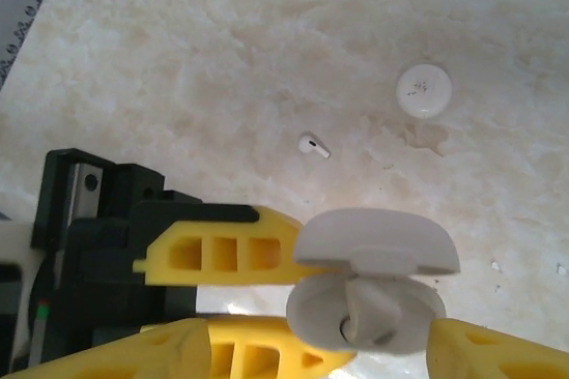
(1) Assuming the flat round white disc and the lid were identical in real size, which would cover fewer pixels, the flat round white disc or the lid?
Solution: The flat round white disc.
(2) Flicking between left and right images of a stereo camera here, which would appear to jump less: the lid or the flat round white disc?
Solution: The flat round white disc.
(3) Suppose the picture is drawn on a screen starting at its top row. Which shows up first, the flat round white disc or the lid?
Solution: The flat round white disc.
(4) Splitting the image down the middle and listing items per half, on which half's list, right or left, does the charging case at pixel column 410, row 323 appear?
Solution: Right.
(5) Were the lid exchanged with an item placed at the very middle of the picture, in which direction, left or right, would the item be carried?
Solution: Right.
